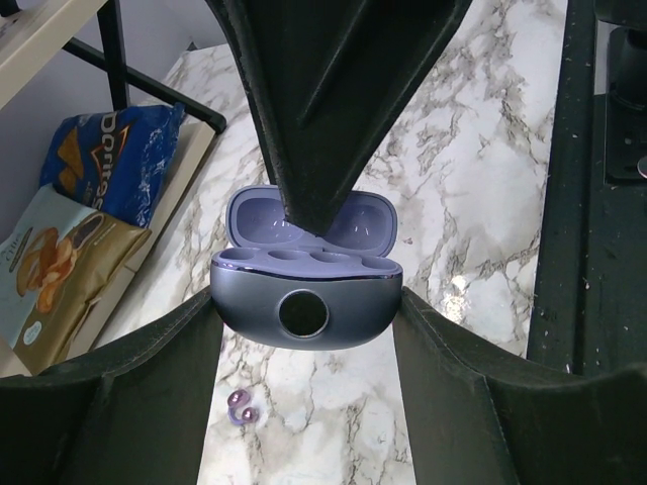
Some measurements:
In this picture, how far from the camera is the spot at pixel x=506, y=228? approximately 338 mm
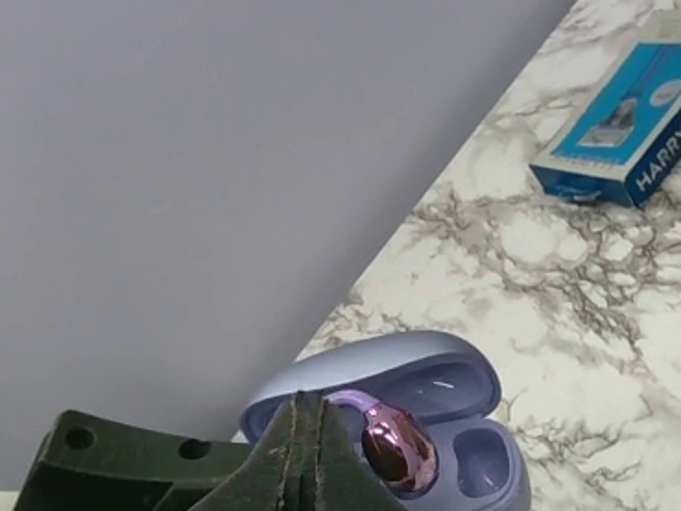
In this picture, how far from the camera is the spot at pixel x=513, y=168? approximately 734 mm
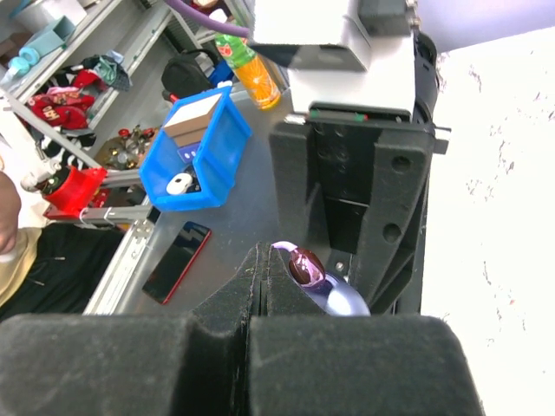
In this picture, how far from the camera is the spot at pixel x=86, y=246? approximately 915 mm
